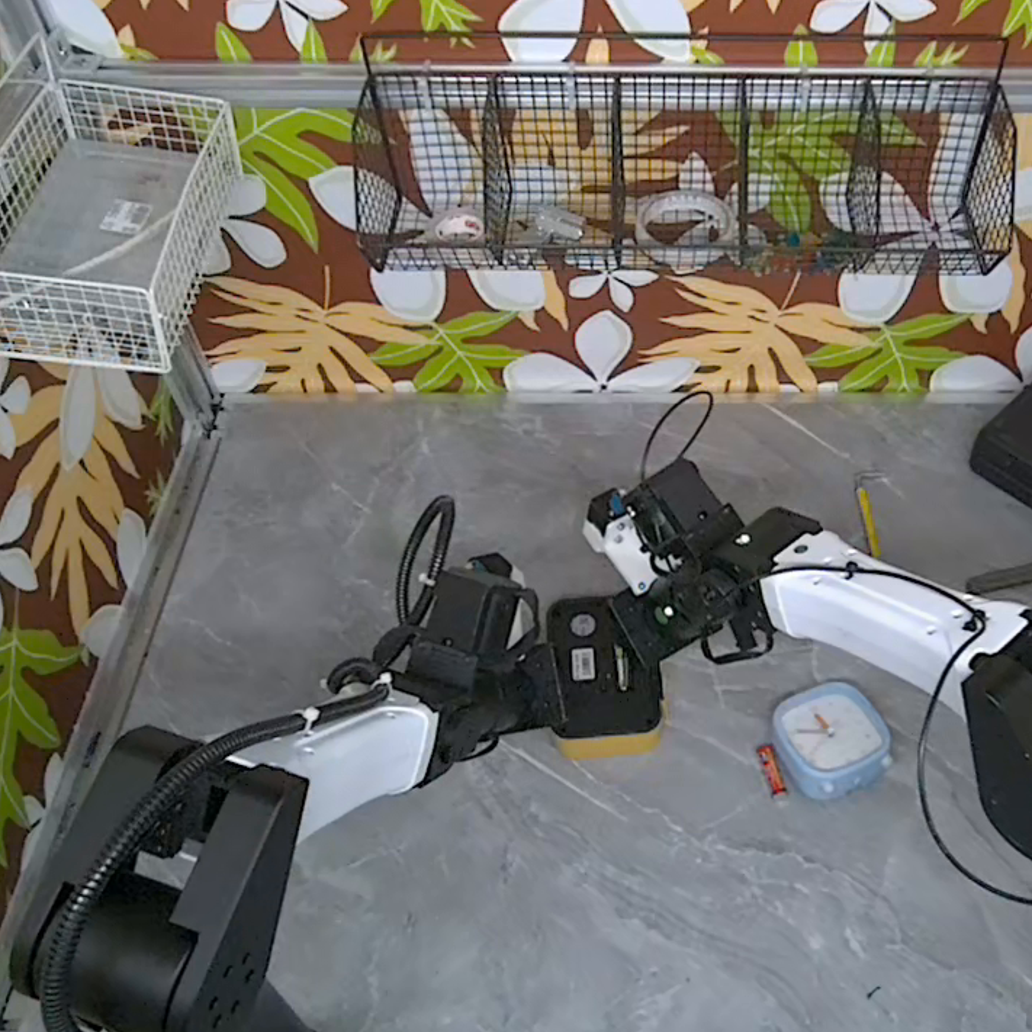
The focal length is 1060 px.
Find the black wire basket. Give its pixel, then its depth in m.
(632, 147), 0.984 m
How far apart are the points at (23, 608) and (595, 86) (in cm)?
67.1
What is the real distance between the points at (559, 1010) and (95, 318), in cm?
63.1
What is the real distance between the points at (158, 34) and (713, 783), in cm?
81.4
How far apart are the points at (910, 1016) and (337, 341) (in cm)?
89.4
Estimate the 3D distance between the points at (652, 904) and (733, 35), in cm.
74.2
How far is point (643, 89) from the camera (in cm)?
93.2
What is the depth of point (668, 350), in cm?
123.2
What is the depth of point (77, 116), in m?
0.938
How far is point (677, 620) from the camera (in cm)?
85.1
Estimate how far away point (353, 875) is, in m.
0.887
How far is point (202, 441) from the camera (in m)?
1.243
